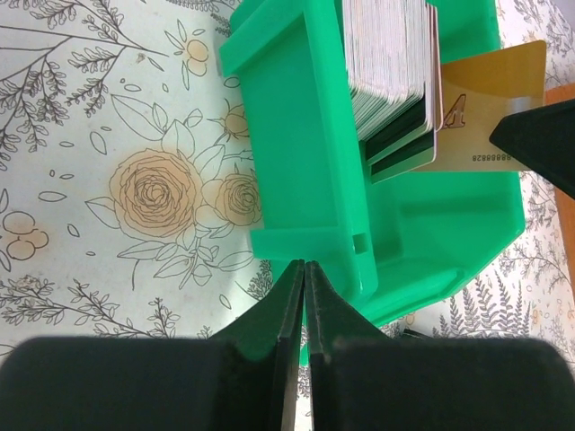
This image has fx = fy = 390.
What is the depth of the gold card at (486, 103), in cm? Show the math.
Actual size ≈ 5.3 cm
Endpoints: (470, 170), (500, 49)
Size in the image = √((500 − 470)² + (170 − 49)²) = 125 px
Depth = focal length × actual size ÷ size in the image = 390 × 5.3 ÷ 125 = 16.5 cm
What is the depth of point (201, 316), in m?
0.179
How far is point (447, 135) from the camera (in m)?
0.183
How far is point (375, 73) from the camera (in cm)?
14.6
